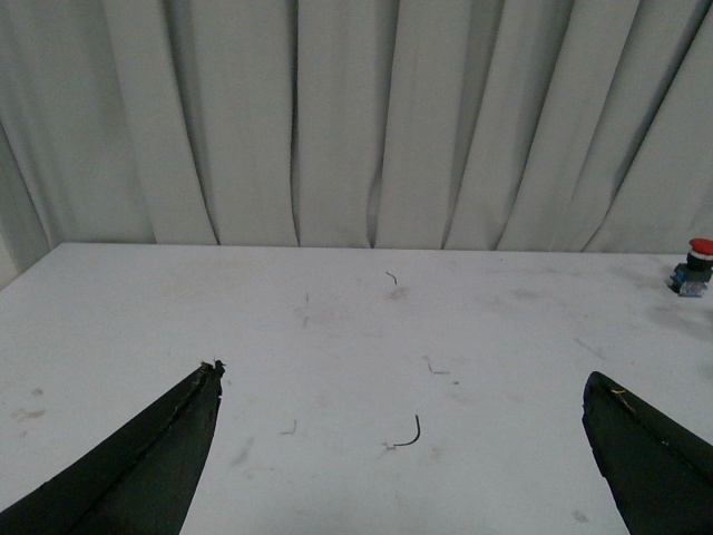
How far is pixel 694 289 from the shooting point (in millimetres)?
609

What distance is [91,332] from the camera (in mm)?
512

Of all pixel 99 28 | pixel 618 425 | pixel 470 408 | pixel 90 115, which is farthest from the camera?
pixel 90 115

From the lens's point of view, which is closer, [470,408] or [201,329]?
[470,408]

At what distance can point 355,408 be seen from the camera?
0.42m

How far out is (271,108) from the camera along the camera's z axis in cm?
56.0

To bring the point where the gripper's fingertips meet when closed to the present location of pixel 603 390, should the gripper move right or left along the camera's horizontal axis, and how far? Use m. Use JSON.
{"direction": "right", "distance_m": 0.043}

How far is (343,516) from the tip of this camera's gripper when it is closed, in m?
0.28

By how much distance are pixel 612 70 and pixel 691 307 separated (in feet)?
1.08

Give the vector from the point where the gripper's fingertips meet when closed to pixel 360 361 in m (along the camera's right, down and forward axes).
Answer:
(-0.005, 0.073, 0.380)

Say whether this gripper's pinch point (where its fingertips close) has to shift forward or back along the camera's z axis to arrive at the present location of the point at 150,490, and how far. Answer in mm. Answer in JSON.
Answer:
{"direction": "back", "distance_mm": 29}

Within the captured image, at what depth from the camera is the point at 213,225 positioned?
676mm

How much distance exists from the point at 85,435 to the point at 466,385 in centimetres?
36.0

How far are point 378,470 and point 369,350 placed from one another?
15.2cm

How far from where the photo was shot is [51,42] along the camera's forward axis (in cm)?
52.0

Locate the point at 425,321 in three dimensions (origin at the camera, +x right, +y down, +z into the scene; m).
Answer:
(0.084, 0.059, 0.549)

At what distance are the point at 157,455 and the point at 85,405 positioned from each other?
422mm

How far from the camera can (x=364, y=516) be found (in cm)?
33.4

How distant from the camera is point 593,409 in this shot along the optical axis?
9.6 cm

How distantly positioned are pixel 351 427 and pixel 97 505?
36.2cm

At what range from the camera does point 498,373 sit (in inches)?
18.67

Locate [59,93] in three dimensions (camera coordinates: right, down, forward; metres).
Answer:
(-0.373, -0.227, 0.553)

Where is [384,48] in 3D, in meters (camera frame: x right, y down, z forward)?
(0.034, -0.270, 0.529)

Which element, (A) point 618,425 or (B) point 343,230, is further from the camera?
(B) point 343,230

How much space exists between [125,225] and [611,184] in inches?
28.37

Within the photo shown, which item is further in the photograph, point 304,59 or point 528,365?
point 304,59

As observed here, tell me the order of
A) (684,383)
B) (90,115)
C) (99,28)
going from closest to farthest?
(684,383) → (99,28) → (90,115)
